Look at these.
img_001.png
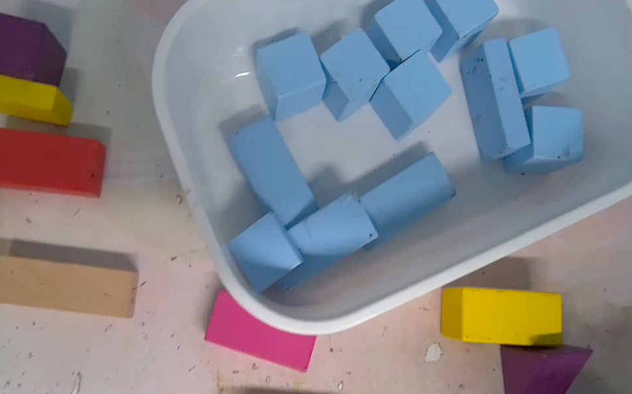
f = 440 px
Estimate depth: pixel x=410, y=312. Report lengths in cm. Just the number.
26.7
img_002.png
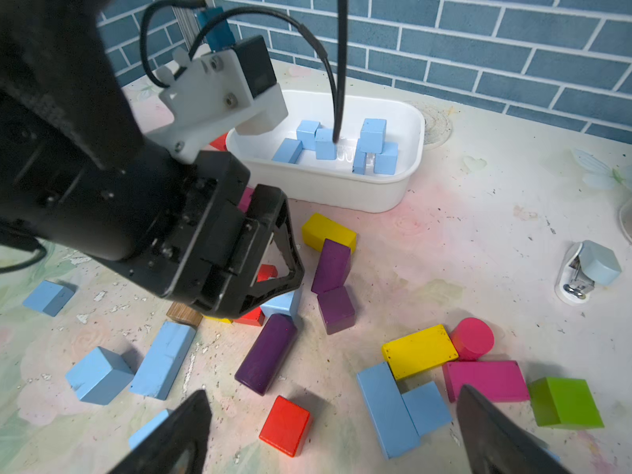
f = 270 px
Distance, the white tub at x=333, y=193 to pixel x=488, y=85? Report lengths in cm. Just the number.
37.7
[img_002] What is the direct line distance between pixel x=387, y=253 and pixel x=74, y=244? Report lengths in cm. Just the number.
27.1
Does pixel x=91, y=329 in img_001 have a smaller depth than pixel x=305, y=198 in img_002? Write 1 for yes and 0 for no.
1
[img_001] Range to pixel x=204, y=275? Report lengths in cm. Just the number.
25.2
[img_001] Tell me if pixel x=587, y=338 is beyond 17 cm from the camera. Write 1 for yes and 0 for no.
1
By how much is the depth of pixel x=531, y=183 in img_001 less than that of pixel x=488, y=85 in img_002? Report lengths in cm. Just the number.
18.5
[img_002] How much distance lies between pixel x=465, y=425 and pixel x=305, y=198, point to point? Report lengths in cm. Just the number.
30.4
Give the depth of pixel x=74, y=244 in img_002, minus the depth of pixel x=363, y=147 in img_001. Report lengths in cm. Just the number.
-17.2
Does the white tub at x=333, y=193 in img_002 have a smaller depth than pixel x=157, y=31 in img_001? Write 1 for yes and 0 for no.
0
